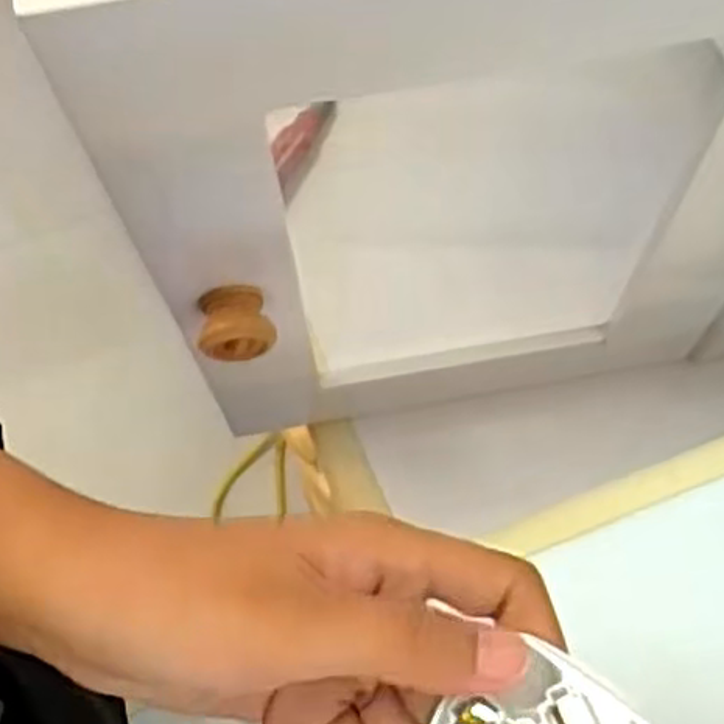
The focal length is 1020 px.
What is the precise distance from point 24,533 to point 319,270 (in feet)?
1.536

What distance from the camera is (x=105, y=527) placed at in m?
0.265

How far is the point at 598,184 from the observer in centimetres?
64.6

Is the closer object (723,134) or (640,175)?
(723,134)

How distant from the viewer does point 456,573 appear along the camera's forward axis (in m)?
0.260

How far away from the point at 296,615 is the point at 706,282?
0.385m

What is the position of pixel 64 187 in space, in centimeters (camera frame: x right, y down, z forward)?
(-64.2, -37.4, 221.7)

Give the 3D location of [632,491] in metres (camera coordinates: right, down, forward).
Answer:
(0.131, 0.063, 0.494)

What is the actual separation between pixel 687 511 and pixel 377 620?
11.52 inches

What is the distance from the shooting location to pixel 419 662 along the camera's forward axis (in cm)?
23.5

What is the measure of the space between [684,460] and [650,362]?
0.167m

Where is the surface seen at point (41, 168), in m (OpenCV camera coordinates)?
(-0.683, -0.409, 2.187)

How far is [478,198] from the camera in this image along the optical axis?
0.665m

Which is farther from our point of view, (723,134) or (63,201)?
(63,201)

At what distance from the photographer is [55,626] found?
0.253 meters

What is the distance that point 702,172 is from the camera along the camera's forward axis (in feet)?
1.454

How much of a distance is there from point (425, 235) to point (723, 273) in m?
0.221

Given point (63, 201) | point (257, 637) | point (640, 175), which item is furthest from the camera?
point (63, 201)

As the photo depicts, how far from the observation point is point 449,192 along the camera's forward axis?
0.662 meters

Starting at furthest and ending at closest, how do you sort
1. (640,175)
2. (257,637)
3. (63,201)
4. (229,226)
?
(63,201) > (640,175) > (229,226) > (257,637)

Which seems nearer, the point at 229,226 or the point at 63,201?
the point at 229,226

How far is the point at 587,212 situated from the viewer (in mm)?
669

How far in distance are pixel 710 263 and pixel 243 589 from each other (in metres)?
0.373
